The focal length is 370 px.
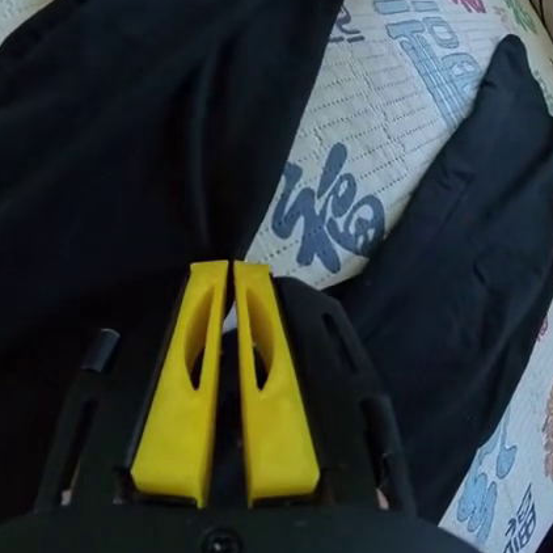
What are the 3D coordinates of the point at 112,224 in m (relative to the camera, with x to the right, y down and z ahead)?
(-0.087, -0.027, 0.181)

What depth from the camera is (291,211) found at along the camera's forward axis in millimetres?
229

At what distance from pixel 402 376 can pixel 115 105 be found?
25.2 centimetres

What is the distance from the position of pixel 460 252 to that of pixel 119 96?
277 mm

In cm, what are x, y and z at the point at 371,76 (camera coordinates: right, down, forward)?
(8.4, -16.5, 27.7)

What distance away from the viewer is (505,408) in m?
0.31

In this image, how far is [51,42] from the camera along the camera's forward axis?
0.16 m

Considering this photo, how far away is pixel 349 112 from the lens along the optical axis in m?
0.26

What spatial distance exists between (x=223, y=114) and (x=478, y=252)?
9.61 inches

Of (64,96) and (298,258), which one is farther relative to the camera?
(298,258)

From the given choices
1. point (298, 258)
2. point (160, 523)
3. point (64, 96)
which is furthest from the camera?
point (298, 258)

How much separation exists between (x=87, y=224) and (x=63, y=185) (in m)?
0.03

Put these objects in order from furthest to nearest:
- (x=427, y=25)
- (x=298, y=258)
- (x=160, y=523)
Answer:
(x=427, y=25)
(x=298, y=258)
(x=160, y=523)

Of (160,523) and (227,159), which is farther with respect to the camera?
(227,159)

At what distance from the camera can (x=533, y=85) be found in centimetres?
44.1

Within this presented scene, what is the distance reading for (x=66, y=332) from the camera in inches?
6.68

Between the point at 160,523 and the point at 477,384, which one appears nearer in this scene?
the point at 160,523

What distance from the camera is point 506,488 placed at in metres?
0.33

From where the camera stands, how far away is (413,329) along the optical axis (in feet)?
0.84

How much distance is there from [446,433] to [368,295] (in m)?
0.14

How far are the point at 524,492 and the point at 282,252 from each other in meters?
0.44

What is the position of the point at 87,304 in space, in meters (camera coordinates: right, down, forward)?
(-0.098, 0.016, 0.174)

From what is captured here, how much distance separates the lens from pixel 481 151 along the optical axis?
1.058ft
